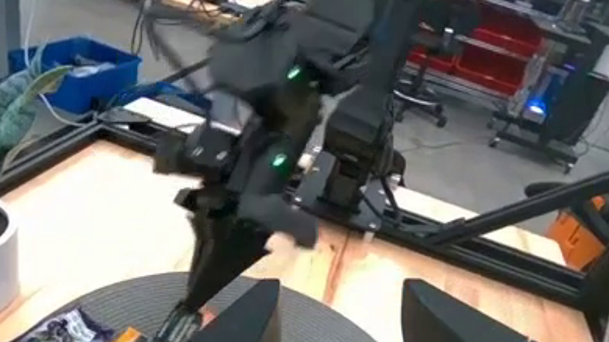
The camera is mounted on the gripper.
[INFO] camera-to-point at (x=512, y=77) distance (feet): 13.2
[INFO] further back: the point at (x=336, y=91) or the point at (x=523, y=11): point at (x=523, y=11)
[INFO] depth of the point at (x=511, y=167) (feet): 11.5
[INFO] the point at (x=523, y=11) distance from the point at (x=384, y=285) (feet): 11.7
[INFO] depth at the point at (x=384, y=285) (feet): 2.0
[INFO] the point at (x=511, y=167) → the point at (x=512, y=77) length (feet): 3.0
